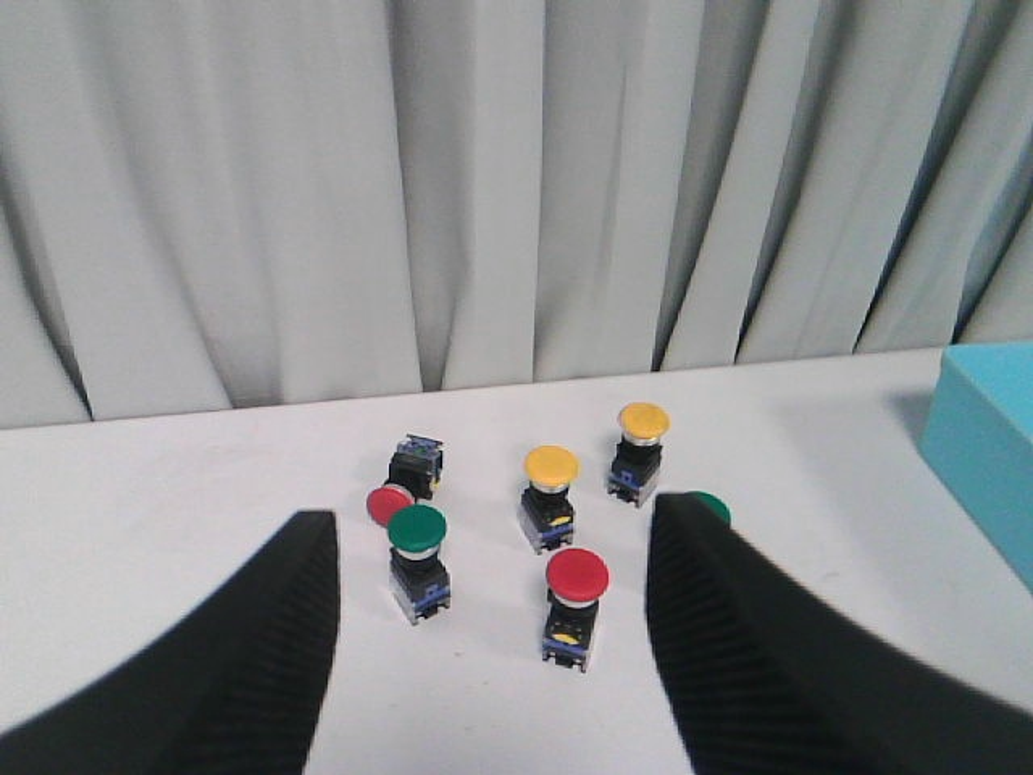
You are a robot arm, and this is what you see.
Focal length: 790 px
In this wrist photo, which way must the box at [977, 443] be shifted sideways to sit at the horizontal centre?
Left.
For the box at [977, 443] to reach the round domed red cap at [575, 573], which vertical direction in the image does it need to move?
Down.
Going by the photo, to move the box at [977, 443] to where the green-capped button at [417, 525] is, would you go right or left?
Left.
Would the gripper, opening to 1.9 cm, be too small for the green-capped button? Write 1 for yes and 0 for no.
1
In relation to the yellow cap at [551, 467], is the box at [977, 443] right or left in the image?
Right.
